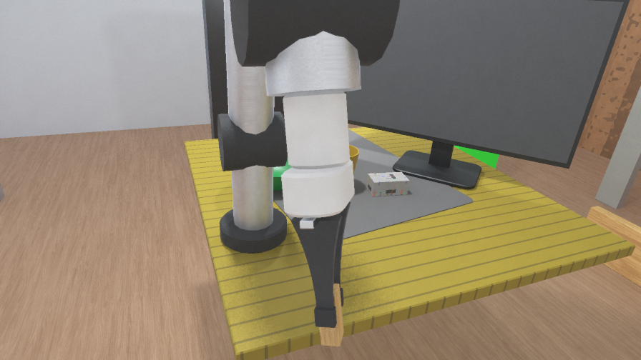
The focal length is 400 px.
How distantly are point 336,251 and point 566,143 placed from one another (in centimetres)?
82.3

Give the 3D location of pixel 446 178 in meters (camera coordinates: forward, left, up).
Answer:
(1.032, -0.329, 0.003)

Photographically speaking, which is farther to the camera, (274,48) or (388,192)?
(388,192)

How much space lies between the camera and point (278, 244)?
2.436 ft

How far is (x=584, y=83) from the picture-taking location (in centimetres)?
87.3

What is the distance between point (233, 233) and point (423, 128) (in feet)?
2.013

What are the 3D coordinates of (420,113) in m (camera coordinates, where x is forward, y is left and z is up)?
(1.066, -0.269, 0.178)

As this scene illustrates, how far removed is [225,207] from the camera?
0.867 metres

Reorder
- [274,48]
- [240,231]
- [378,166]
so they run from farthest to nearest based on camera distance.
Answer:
[378,166], [240,231], [274,48]

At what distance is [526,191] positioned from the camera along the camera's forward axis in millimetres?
1021

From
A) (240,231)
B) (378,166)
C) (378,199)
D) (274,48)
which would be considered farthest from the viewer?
(378,166)

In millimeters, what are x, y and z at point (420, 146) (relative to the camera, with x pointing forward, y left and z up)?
(1280, -323, 110)

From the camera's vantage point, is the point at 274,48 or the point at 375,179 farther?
the point at 375,179

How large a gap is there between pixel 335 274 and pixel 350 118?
856mm

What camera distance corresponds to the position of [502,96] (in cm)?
95.8

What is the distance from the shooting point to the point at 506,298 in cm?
177.7

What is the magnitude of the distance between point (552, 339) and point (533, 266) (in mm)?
1101

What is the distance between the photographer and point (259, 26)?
259 mm

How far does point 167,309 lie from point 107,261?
0.473 m

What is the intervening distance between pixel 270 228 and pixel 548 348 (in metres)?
1.377

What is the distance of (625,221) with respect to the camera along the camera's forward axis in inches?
76.55

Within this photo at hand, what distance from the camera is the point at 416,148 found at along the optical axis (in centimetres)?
126.0
